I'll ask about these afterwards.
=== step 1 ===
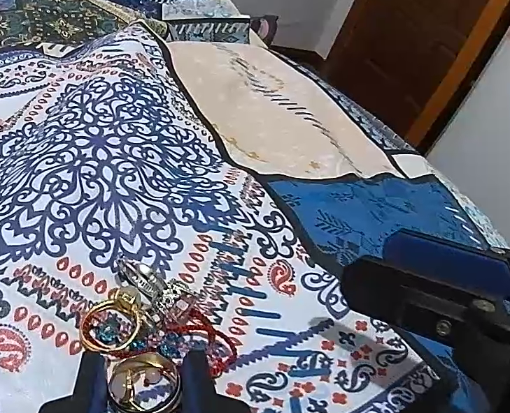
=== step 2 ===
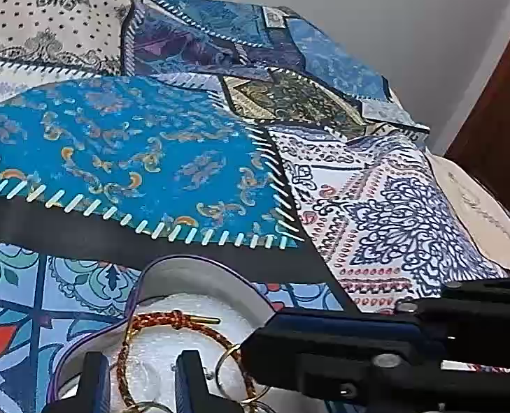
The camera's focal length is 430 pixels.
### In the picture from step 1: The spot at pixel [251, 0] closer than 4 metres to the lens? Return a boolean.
true

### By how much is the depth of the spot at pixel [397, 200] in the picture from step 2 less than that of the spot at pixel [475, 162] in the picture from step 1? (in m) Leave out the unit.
0.840

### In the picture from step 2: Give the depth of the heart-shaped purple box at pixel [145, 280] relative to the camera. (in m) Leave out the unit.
0.162

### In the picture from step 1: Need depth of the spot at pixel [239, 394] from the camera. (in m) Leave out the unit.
0.123

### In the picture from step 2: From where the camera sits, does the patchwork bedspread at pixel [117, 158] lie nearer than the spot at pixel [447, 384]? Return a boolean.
false

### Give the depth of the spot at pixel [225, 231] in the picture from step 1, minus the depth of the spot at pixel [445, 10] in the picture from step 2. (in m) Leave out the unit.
-1.577

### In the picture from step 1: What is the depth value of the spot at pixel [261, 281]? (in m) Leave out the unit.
0.167

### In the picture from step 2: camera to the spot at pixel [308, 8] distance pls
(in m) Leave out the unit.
1.573

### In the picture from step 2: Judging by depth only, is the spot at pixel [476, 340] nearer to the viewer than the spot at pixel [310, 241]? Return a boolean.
true

